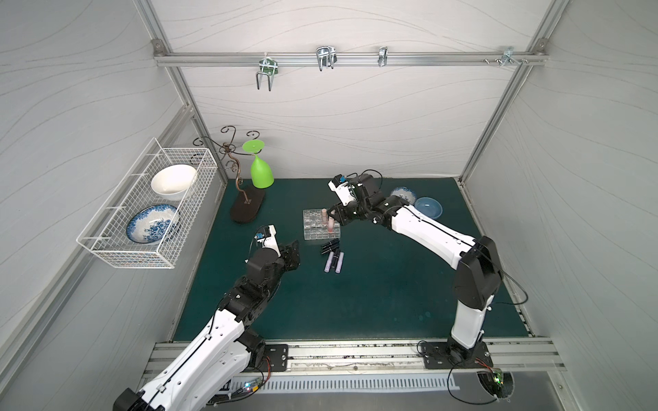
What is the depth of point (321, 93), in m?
0.946
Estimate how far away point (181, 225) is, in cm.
63.6
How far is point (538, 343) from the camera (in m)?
0.795
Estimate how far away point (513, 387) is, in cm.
71.0
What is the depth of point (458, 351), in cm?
65.6
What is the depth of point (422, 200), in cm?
109.4
